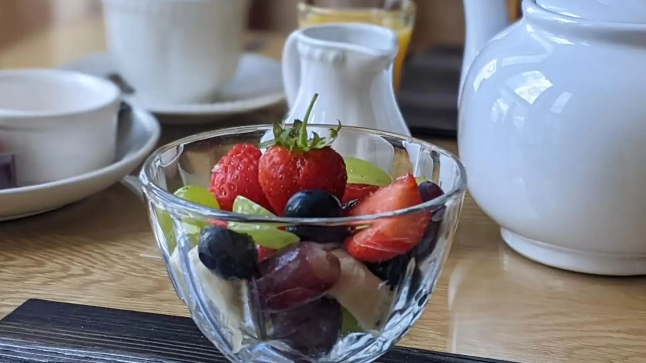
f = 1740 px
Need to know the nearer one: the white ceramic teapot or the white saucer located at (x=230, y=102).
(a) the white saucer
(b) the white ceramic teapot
b
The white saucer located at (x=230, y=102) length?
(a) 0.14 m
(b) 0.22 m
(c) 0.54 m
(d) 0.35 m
a
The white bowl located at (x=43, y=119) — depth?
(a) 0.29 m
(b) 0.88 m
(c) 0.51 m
b
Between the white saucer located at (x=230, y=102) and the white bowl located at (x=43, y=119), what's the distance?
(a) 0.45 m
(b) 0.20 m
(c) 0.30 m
b
